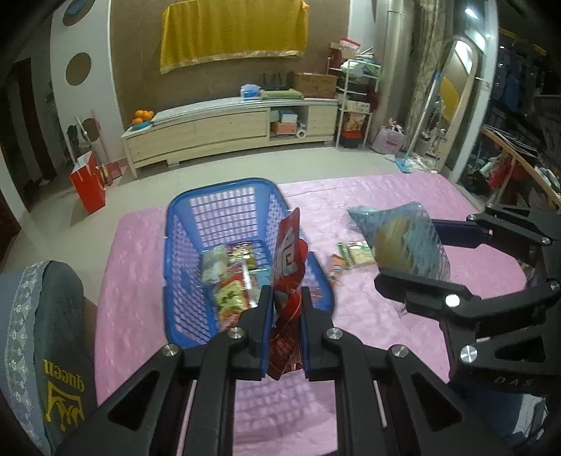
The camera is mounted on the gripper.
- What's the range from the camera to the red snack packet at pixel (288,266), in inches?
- approx. 4.0 inches
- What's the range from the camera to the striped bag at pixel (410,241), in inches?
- approx. 4.1 inches
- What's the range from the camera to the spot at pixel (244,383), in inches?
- approx. 9.5 inches
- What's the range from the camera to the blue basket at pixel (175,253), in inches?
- approx. 10.3 inches
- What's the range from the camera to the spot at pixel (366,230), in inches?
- approx. 4.4 inches
